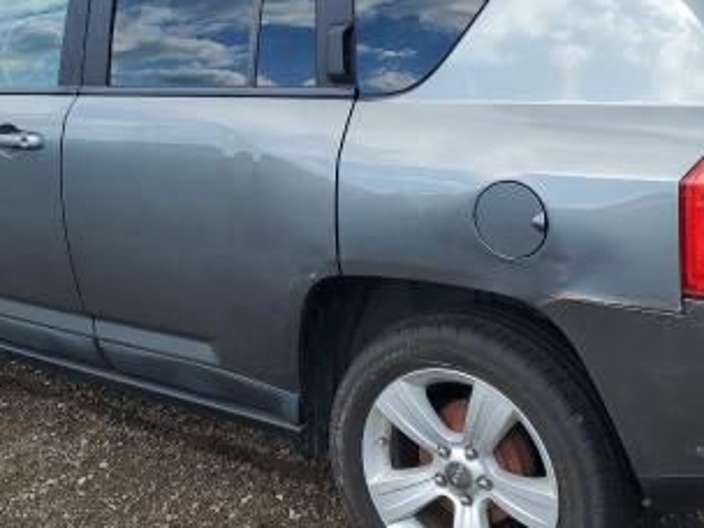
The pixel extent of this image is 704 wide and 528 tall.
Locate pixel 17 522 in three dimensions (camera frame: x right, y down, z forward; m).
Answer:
(-0.98, 0.75, 3.45)

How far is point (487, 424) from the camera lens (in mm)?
2698

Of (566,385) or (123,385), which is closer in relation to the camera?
(566,385)

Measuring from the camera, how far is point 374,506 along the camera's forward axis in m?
2.96

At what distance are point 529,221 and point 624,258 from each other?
21cm

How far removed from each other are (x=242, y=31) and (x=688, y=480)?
1.55 m

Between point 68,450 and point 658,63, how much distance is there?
2363 mm

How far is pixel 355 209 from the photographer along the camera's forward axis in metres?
2.68

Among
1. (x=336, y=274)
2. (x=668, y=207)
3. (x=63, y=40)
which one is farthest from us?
(x=63, y=40)

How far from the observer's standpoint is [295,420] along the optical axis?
10.2ft

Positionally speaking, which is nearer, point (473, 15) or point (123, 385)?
point (473, 15)

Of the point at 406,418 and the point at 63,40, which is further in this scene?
the point at 63,40

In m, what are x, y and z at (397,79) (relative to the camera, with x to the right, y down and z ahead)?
(0.11, -0.43, 2.70)

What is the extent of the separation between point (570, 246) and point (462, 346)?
1.25 feet

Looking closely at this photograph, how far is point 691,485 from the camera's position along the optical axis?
8.19ft

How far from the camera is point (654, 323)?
236cm

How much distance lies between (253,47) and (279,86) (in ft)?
0.49

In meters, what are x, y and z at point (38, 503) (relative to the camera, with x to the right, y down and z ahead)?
(-0.94, 0.72, 3.54)

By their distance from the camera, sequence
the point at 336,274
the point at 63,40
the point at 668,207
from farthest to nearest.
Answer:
the point at 63,40, the point at 336,274, the point at 668,207

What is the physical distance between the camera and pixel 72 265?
3373mm

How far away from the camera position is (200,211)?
2997 millimetres

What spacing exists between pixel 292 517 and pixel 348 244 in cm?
101

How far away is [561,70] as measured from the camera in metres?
2.47
